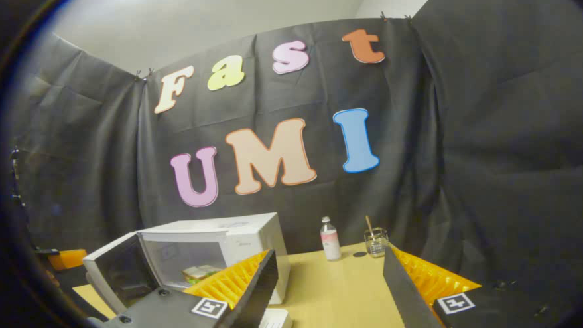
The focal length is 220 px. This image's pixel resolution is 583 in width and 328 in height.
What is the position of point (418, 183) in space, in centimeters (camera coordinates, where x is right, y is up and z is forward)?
(55.7, -10.1, 82.0)

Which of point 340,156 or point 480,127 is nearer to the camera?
point 480,127

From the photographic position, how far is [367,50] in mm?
911

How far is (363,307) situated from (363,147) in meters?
0.706

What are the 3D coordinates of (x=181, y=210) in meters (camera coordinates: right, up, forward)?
(-0.592, -0.273, 0.997)

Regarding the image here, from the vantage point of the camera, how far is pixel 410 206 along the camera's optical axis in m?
0.818

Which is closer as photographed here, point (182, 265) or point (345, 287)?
point (345, 287)

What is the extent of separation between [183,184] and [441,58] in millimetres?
1440

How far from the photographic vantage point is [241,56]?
3.432 ft

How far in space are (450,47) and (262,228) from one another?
1.063 m

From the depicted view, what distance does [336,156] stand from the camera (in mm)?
897

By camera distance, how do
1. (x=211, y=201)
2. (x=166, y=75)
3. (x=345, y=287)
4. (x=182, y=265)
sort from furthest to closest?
(x=166, y=75) > (x=211, y=201) > (x=182, y=265) > (x=345, y=287)

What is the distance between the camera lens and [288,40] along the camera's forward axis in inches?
39.90

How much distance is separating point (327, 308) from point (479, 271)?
0.721 metres

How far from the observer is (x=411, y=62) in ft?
2.702

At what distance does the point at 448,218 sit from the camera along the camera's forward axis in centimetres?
74.6

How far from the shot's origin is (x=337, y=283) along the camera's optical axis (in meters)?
0.526
